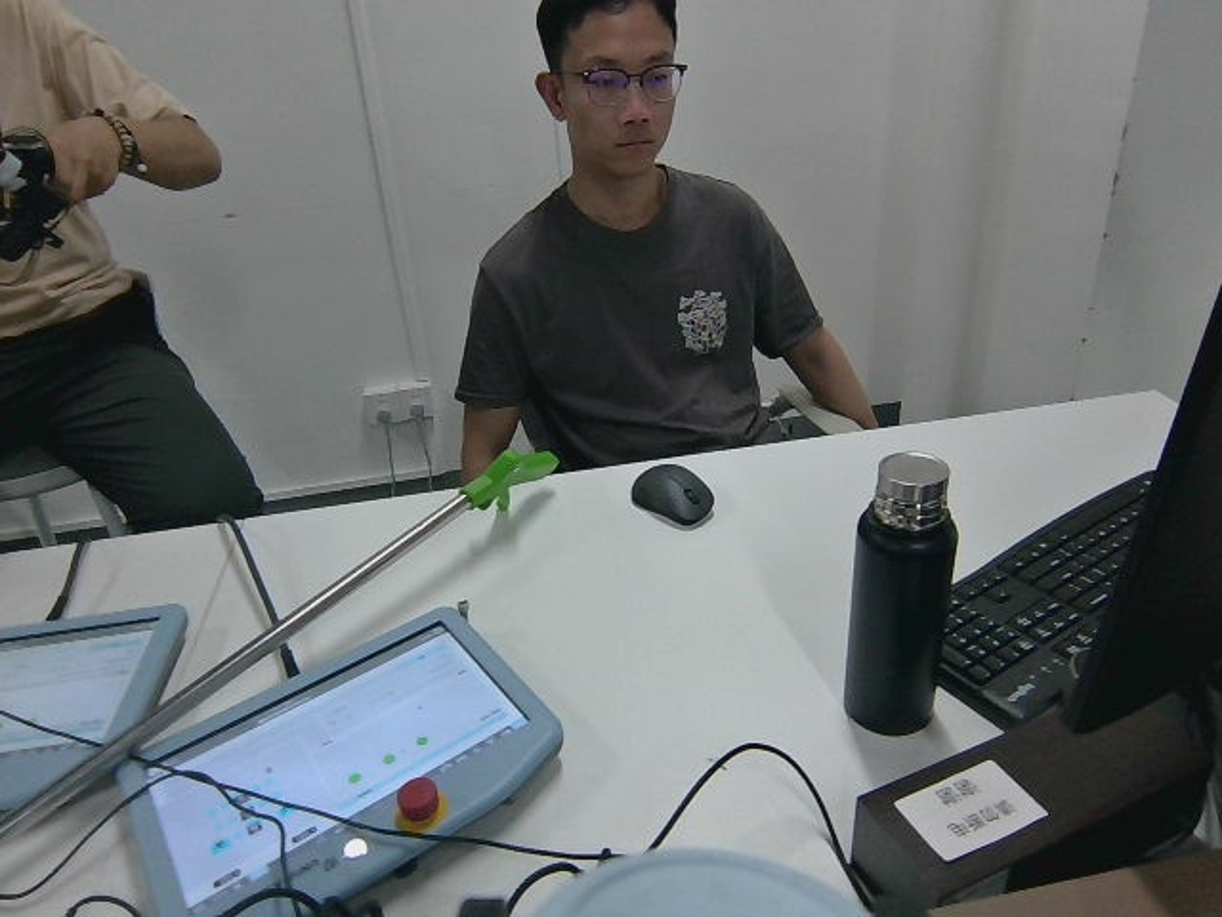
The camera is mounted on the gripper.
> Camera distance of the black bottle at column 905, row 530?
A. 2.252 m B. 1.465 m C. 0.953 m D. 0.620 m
D
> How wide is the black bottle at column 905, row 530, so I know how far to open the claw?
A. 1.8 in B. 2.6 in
B
